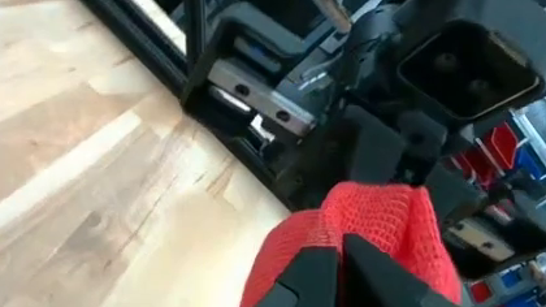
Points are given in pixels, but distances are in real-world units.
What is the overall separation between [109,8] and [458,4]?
1.422ft

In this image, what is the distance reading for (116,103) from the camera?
0.42 m

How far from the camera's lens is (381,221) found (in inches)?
4.23

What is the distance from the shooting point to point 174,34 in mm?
602

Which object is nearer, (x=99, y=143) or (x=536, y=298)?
(x=99, y=143)

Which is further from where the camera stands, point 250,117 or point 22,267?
point 22,267

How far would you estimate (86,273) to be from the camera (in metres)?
0.27

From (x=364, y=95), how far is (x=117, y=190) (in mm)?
239

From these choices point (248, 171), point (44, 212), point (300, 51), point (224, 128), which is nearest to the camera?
point (300, 51)

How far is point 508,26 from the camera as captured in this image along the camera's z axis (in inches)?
6.06

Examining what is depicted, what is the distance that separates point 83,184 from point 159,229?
6.9 cm

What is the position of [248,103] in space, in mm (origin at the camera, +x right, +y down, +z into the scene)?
(-10, -22, 187)

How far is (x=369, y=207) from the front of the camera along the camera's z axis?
110 millimetres

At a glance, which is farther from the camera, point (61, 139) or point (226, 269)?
point (226, 269)

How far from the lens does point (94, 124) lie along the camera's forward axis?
1.224ft

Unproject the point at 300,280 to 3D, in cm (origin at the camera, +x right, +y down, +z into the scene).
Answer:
(0.5, 2.3, 7.5)

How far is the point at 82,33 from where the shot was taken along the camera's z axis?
0.45 m

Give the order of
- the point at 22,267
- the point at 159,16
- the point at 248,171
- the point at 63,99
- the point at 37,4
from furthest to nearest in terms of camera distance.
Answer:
the point at 159,16 → the point at 248,171 → the point at 37,4 → the point at 63,99 → the point at 22,267

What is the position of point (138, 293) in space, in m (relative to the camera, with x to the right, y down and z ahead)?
(-0.093, 0.097, 0.293)

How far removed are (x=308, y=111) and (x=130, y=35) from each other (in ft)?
1.23

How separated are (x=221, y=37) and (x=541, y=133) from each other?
5.15 metres

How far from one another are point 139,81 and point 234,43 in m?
0.33

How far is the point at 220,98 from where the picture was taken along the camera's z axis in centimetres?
18.9
